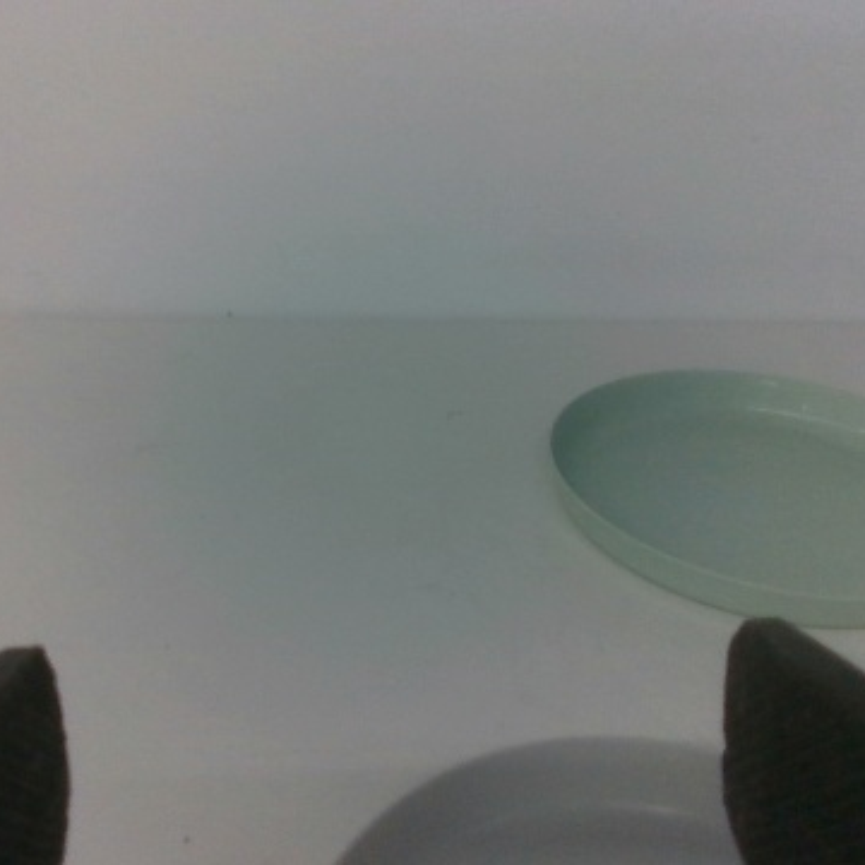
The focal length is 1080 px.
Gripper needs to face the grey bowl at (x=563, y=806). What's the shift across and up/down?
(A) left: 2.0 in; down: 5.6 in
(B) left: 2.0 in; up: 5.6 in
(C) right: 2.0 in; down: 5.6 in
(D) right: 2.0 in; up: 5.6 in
(C)
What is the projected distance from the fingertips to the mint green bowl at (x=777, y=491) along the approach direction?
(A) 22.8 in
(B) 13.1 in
(B)
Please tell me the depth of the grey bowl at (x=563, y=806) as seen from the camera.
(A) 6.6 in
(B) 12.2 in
(B)
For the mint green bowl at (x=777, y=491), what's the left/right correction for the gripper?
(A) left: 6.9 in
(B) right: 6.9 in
(B)
